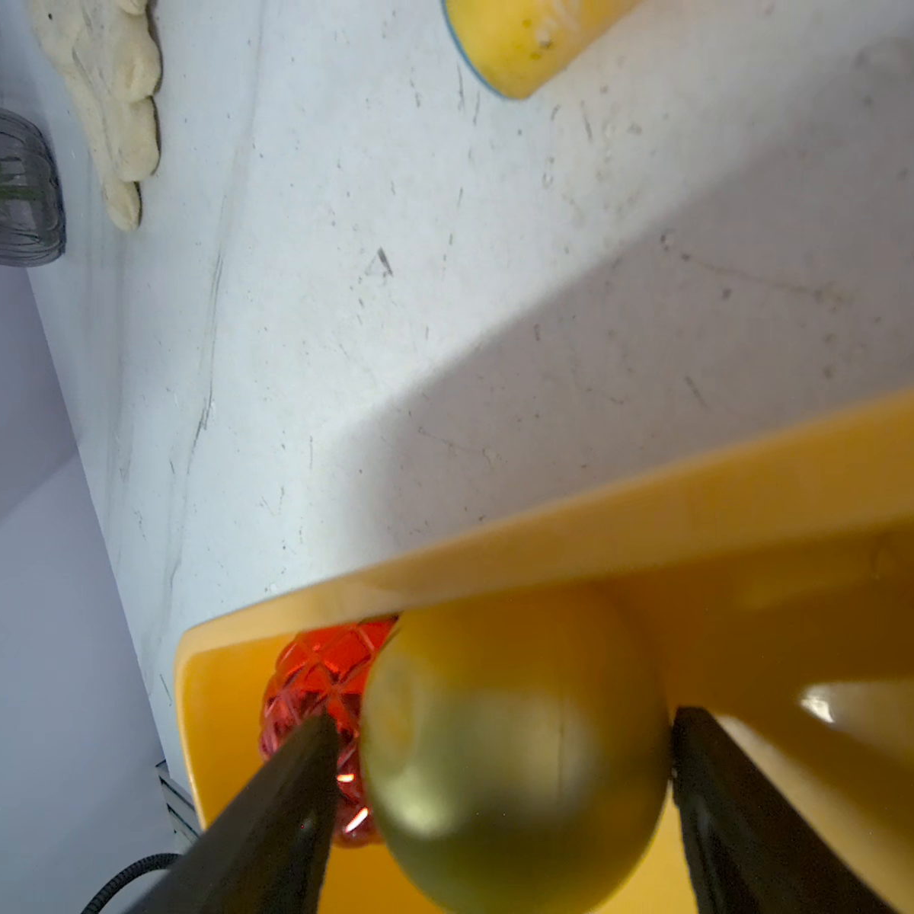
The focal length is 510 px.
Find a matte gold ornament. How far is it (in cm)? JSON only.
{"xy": [514, 752], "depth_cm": 7.7}
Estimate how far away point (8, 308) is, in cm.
54.6
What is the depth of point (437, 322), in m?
0.139
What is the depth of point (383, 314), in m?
0.154
